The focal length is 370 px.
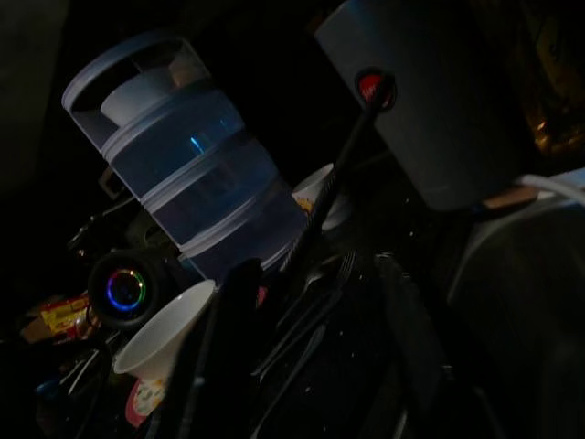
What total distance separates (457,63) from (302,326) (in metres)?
0.31

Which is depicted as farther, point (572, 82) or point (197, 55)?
point (197, 55)

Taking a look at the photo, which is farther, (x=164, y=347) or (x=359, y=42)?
(x=164, y=347)

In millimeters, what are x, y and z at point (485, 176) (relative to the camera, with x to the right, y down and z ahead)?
(202, -36, 382)

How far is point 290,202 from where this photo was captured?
2.161 ft

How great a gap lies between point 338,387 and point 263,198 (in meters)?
0.38

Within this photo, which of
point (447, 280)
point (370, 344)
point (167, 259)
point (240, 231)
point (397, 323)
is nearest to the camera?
point (397, 323)

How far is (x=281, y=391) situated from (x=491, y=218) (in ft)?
0.95

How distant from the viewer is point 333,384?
0.968 ft

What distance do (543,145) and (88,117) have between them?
65.9 centimetres

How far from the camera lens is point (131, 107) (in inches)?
23.18

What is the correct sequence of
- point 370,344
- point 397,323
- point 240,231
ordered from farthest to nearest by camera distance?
point 240,231 > point 370,344 > point 397,323

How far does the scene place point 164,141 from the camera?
0.59 metres

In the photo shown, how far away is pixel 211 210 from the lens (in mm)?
609

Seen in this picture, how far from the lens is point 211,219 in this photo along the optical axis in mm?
611

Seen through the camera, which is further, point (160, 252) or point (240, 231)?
point (160, 252)

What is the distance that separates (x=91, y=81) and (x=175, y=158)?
0.17 metres

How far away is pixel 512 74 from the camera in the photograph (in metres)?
0.36

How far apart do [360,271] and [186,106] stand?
15.13 inches

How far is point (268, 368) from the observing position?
1.192 feet

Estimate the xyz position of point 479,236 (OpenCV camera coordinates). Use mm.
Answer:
(203, 27, 398)

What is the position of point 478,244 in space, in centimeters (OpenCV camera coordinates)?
(19.8, 3.5, 38.8)

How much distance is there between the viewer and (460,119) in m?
0.36
